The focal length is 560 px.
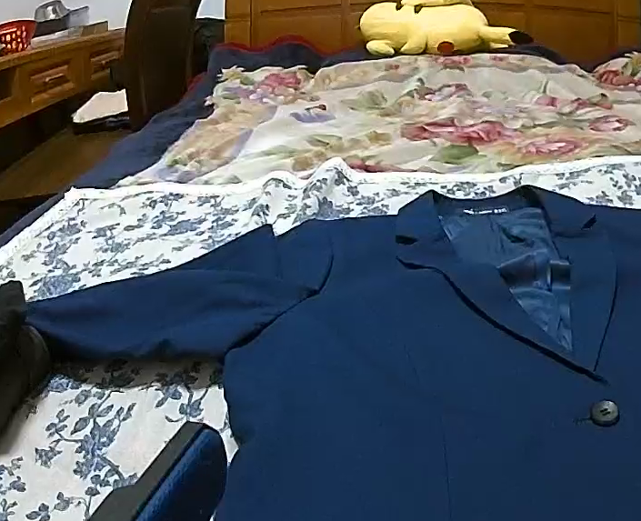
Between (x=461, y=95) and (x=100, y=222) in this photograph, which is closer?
(x=100, y=222)

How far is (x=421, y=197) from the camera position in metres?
0.581

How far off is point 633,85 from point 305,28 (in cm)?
100.4

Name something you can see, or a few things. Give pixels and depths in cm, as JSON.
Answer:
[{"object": "navy jacket", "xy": [435, 391], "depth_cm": 32.6}]

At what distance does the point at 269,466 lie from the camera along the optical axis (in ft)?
0.929

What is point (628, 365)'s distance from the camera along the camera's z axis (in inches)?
12.98

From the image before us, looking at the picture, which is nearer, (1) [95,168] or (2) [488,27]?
(1) [95,168]

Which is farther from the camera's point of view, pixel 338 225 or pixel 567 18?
pixel 567 18

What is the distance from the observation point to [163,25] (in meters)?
1.229

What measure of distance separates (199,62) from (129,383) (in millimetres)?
1373

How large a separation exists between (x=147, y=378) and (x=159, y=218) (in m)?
0.342

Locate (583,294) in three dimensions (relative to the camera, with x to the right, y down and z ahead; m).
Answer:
(0.207, 0.027, 0.410)

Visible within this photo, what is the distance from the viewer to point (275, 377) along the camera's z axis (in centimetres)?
34.2

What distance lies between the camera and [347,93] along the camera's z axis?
129.9cm

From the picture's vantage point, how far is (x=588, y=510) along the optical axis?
0.227 metres

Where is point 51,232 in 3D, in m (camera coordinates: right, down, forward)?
(-0.354, -0.037, 0.671)

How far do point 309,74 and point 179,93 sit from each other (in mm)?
354

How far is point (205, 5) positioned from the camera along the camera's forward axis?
69.63 inches
